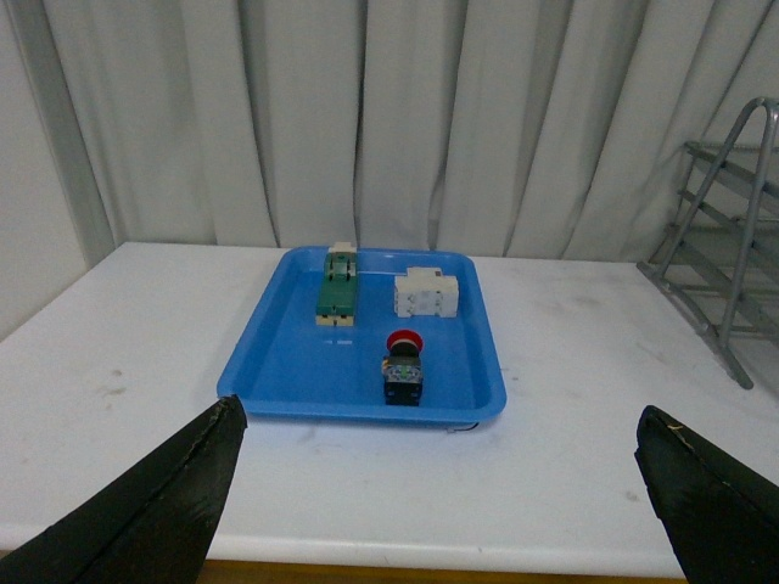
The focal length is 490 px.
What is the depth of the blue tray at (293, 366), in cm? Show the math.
True span ≈ 25.9 cm
Edges: (247, 326), (493, 344)
Span in pixels = √((493 − 247)² + (344 − 326)²) = 247 px
Distance = focal length × true span ÷ span in pixels = 490 × 25.9 ÷ 247 = 51.4 cm
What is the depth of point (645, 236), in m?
0.720
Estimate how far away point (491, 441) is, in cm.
43.4
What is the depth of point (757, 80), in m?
0.591
